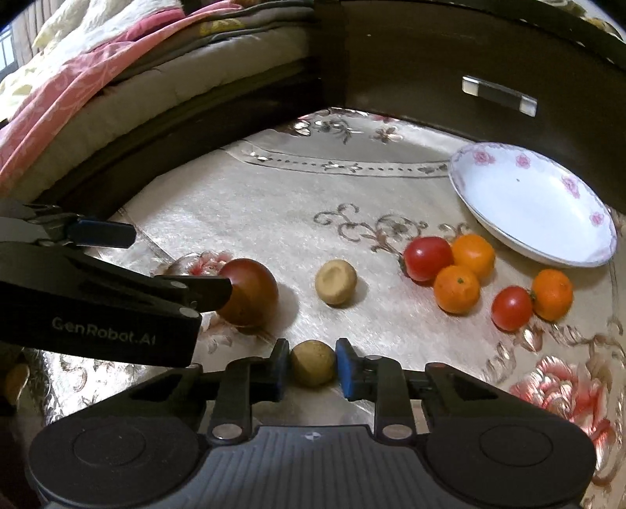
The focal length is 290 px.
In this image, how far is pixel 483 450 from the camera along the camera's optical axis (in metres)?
0.045

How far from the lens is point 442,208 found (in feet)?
0.791

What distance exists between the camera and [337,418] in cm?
14.2

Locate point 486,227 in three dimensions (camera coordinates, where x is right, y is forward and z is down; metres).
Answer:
(0.130, 0.189, -0.037)

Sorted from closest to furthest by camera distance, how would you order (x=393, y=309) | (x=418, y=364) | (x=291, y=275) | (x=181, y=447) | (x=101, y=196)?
1. (x=181, y=447)
2. (x=418, y=364)
3. (x=393, y=309)
4. (x=291, y=275)
5. (x=101, y=196)

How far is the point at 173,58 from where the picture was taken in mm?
231

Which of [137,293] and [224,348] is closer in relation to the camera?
[137,293]

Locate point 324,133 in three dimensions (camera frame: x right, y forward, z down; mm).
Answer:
(13, 348, -188)

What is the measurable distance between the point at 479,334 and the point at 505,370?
3.0 cm

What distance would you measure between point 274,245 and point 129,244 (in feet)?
0.370

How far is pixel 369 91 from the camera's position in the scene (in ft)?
1.140

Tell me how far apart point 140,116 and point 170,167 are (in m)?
0.075

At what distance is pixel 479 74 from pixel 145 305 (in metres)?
0.380

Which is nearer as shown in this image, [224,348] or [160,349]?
[160,349]

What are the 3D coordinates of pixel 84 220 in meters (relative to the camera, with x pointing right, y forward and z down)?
(-0.146, 0.138, -0.036)

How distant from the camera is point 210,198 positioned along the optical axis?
0.897ft

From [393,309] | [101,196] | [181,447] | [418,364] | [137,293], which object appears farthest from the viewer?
[101,196]

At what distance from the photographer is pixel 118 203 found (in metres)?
0.254

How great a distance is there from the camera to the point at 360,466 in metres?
0.046

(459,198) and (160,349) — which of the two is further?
(459,198)

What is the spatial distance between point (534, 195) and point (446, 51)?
19.8cm

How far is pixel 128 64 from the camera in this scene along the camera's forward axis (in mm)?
192

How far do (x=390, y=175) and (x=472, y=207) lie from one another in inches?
4.32
